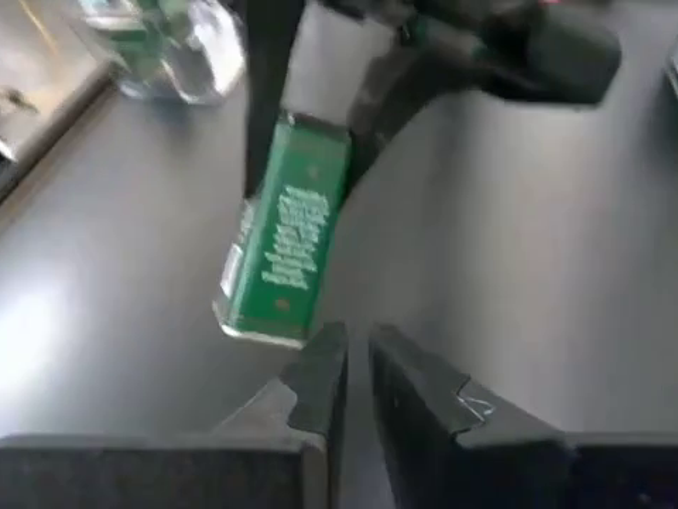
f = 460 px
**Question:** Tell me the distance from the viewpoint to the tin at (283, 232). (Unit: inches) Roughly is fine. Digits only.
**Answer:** 6

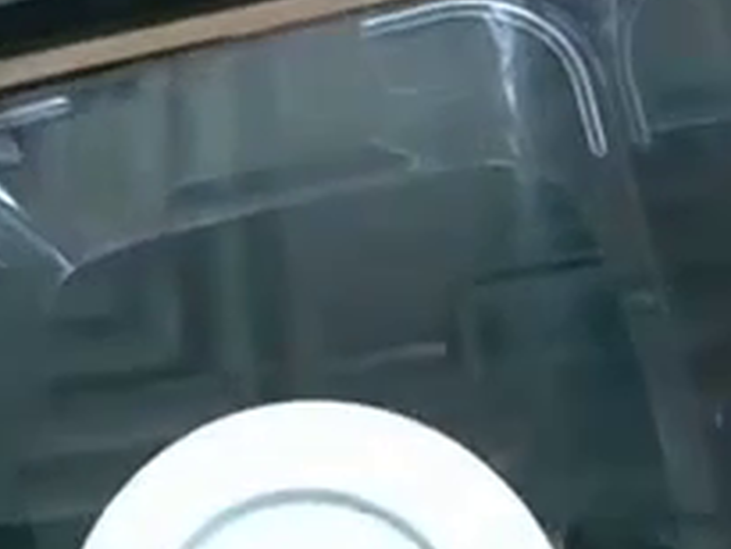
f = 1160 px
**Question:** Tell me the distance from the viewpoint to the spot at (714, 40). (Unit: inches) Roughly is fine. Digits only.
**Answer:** 9

